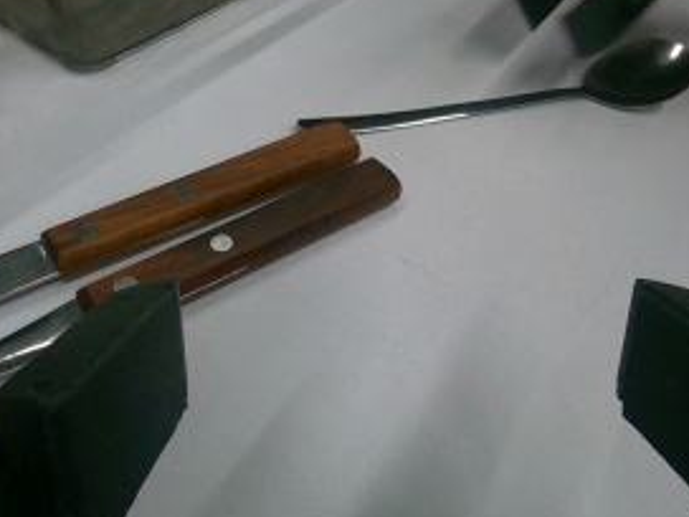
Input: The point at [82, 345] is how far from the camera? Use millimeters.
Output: 72
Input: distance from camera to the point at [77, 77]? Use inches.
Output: 7.8
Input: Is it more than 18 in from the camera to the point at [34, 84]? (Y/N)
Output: N
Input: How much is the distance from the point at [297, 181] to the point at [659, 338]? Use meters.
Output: 0.118
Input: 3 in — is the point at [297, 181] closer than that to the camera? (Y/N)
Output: N
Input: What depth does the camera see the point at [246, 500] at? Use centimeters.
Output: 11.9
